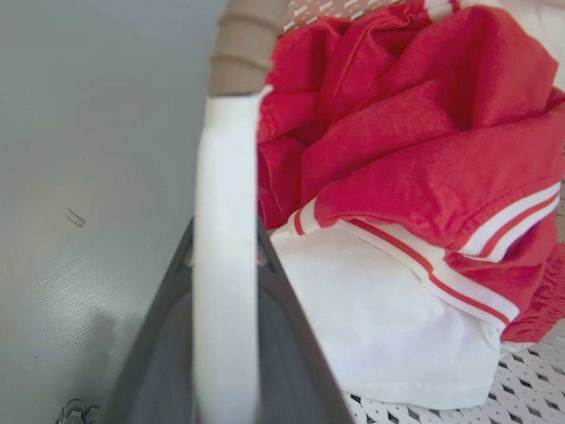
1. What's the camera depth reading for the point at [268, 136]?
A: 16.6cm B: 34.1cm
A: 16.6cm
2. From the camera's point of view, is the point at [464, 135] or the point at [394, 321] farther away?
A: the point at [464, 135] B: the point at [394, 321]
B: the point at [394, 321]
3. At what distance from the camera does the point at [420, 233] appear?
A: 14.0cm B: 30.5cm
A: 14.0cm
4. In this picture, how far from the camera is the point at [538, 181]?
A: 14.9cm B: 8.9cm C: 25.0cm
A: 14.9cm
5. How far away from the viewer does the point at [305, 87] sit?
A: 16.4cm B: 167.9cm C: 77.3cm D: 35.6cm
A: 16.4cm
